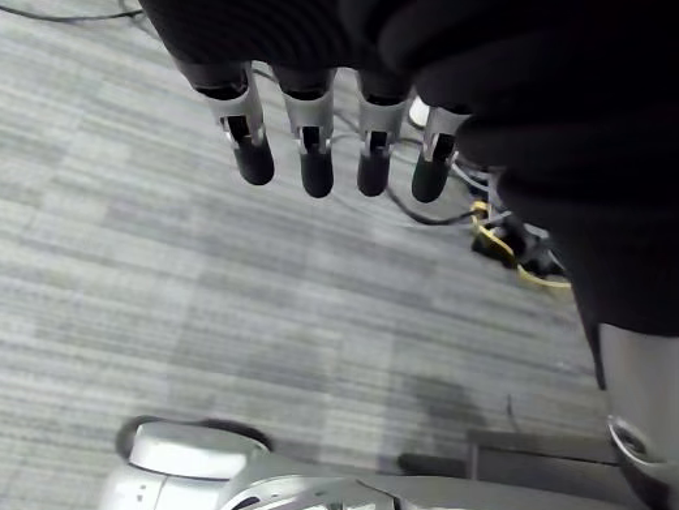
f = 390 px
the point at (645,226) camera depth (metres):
0.051
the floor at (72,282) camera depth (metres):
0.582
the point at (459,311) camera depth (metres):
0.749
